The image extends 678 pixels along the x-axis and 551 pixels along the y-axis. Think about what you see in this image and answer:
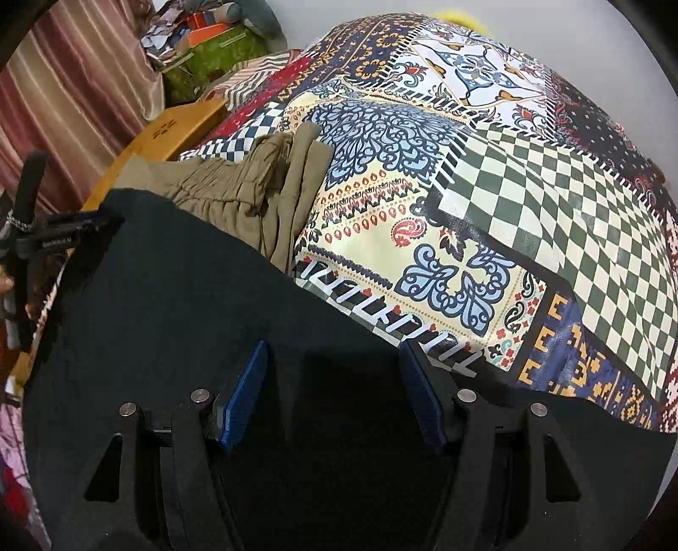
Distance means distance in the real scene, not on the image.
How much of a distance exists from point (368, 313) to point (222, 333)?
75 millimetres

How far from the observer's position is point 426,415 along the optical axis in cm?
7.4

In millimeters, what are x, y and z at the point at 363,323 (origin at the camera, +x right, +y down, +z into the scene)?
(17, 22, 133)

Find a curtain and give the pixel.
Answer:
(76,85)

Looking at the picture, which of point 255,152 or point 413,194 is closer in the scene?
point 413,194

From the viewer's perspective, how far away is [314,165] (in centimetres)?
15.1

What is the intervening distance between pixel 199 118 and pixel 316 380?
612 mm

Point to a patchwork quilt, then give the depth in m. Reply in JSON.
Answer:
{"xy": [509, 178], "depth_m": 0.119}

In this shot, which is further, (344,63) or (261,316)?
(344,63)

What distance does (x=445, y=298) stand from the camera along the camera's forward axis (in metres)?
0.117

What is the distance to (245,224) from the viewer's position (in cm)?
13.7

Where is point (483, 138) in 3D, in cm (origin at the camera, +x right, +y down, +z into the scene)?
(10.8, -10.1, 14.2)

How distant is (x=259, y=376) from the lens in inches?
3.85

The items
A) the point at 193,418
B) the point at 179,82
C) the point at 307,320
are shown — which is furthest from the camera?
the point at 179,82

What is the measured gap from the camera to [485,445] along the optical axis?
48 mm

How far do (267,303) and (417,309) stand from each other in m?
0.073

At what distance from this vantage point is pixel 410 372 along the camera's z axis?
9.5 cm

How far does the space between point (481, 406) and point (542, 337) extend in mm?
69

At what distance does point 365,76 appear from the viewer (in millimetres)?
244
